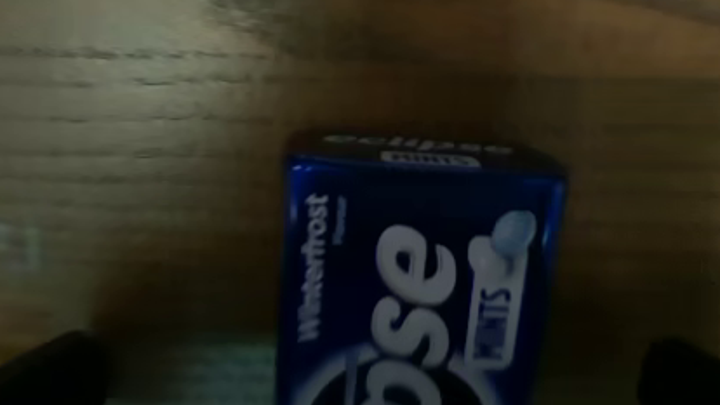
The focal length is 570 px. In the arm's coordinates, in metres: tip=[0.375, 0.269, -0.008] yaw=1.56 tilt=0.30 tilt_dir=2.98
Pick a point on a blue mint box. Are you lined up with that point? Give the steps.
Blue mint box: at (420, 301)
Where the gripper would land: (383, 334)
Error right in the image ~ 0.003 m
Error up in the image ~ 0.016 m
Image right, in the arm's axes = (cos(yaw), sin(yaw)) = (cos(1.56), sin(1.56)) = (0.011, 1.000)
Image up, in the arm's axes = (-sin(yaw), cos(yaw)) = (-1.000, 0.011)
Move = error right * image right + error up * image up = 0.003 * (0.011, 1.000) + 0.016 * (-1.000, 0.011) = (-0.016, 0.003) m
Goal = tip + move = (0.375, 0.269) + (-0.016, 0.003) = (0.359, 0.272) m
Distance to move = sqrt((-0.016)**2 + 0.003**2) = 0.016 m
Lined up (within 0.02 m)? 0.016 < 0.02, so yes
